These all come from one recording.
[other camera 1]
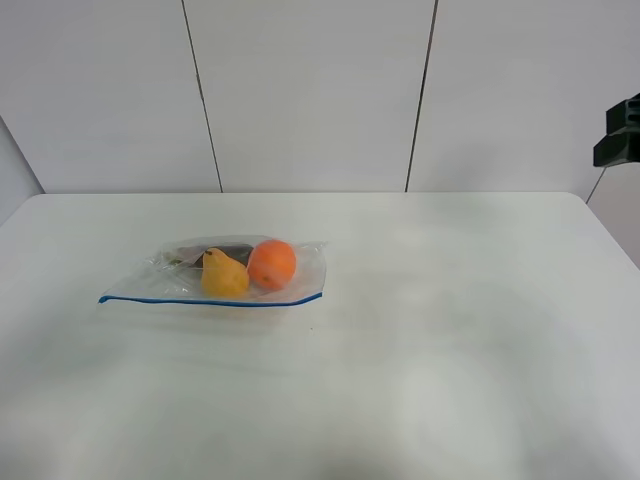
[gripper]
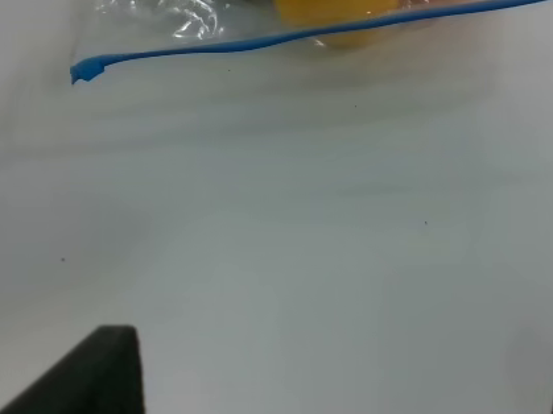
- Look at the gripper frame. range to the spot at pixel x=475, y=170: 443mm.
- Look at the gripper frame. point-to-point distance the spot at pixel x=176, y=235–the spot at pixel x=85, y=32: 160mm.
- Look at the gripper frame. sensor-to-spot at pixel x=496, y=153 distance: 449mm.
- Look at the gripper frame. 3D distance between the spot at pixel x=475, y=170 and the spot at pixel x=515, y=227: 41mm.
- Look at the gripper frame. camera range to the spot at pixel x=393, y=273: 407mm.
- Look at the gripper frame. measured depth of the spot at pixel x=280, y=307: 396mm.
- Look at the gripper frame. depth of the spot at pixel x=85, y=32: 500mm.
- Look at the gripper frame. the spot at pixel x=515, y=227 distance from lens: 422mm.
